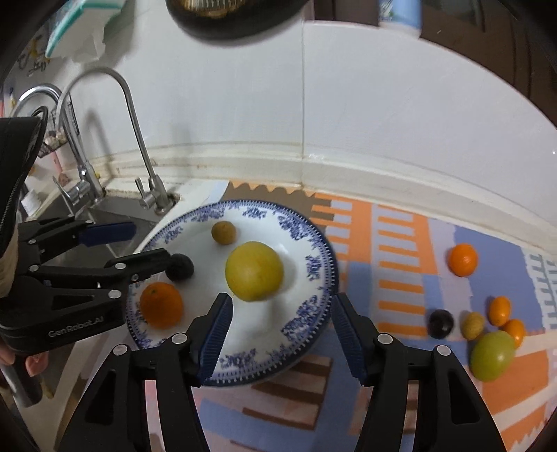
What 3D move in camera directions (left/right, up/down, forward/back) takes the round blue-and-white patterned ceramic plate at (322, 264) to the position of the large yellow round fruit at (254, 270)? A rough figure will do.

Left: 59 mm, then down: 1 mm, then back: 34 mm

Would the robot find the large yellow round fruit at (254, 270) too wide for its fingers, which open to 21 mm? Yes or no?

Yes

